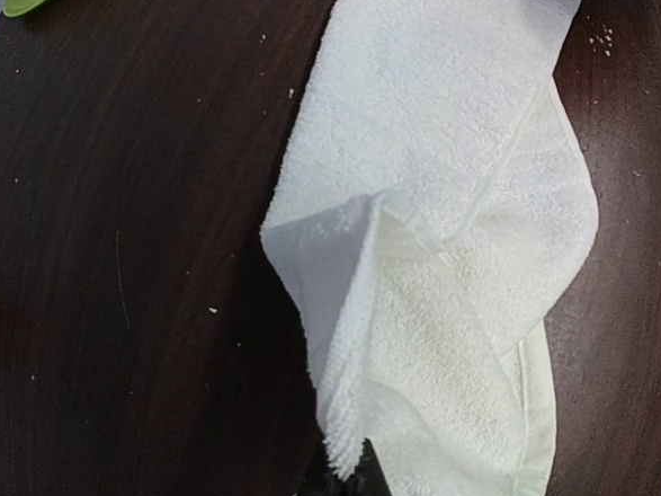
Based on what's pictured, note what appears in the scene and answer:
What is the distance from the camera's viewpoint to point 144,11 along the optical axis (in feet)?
0.736

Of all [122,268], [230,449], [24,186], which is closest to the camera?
[230,449]

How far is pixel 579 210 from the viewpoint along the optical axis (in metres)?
0.159

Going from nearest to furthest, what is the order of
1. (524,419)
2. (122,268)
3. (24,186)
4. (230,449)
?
(524,419) < (230,449) < (122,268) < (24,186)

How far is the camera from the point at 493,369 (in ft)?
0.489

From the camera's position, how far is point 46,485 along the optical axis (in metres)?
0.179

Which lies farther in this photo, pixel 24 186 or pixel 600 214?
pixel 24 186

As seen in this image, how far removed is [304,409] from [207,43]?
8.66 inches

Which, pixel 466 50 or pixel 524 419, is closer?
pixel 524 419

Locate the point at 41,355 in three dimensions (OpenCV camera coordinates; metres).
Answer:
(-0.190, 0.068, 0.192)

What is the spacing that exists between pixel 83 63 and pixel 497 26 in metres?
0.288

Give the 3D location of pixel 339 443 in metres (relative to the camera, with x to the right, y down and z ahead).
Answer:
(0.002, 0.045, 0.079)

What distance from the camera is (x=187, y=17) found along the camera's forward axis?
0.216 metres

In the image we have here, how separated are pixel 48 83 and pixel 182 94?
0.476 feet

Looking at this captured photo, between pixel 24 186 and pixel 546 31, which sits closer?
pixel 546 31

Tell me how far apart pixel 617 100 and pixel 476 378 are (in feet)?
0.601

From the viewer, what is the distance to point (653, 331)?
149 mm

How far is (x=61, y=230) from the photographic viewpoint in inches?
7.98

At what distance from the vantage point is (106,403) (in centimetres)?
18.2

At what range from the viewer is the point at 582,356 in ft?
0.506

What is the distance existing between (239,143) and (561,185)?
0.167 metres

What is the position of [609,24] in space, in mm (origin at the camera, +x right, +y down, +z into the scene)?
(189, -155, 179)
